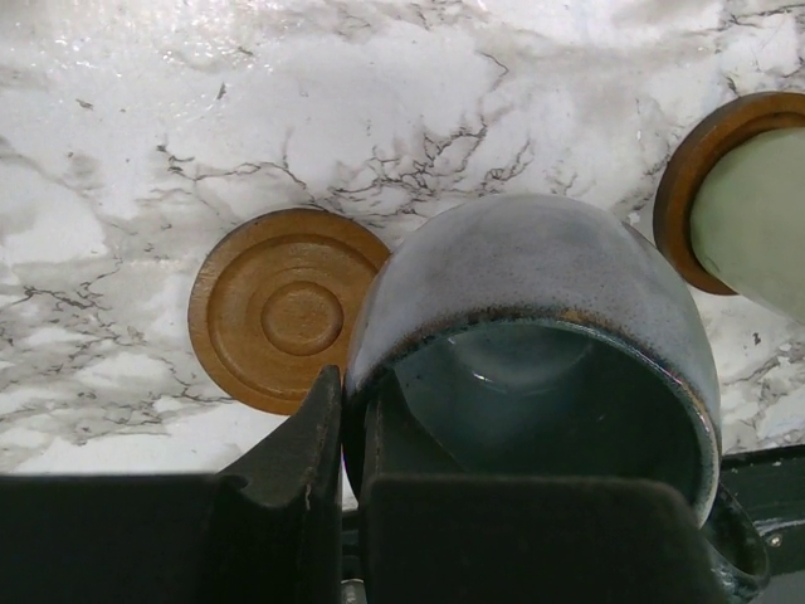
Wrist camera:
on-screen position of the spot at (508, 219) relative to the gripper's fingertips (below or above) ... above
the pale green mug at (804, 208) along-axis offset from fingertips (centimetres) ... 8.9
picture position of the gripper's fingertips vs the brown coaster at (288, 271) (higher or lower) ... lower
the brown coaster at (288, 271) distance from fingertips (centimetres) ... 12.2
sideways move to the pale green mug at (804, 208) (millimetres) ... 177 right
